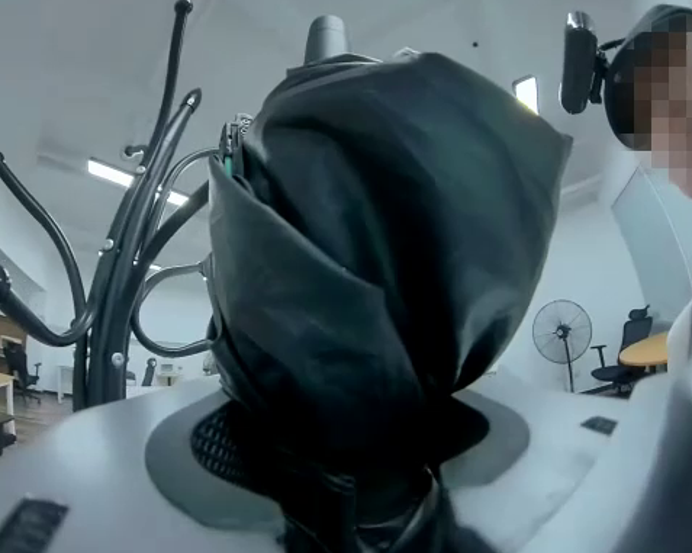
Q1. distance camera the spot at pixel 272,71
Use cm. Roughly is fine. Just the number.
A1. 162

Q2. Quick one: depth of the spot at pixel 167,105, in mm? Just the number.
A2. 173

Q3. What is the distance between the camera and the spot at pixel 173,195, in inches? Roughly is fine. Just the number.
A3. 73

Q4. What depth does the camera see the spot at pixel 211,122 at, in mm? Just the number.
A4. 1987

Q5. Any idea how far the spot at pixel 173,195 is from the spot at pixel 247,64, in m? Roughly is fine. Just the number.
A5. 1.55

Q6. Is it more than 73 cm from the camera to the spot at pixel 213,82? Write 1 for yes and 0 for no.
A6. 1

